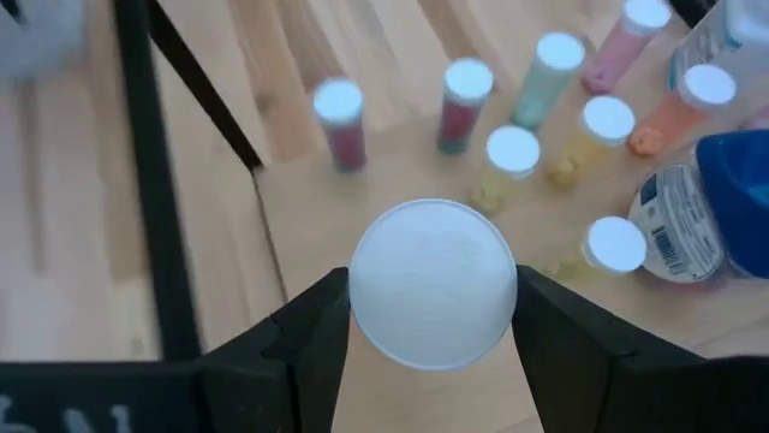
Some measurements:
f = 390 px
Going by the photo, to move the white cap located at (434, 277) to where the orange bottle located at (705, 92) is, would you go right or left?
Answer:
right
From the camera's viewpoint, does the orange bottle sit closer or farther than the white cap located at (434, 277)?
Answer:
farther
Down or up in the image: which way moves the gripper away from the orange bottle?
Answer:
down
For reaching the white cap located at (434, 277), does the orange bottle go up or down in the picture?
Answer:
down
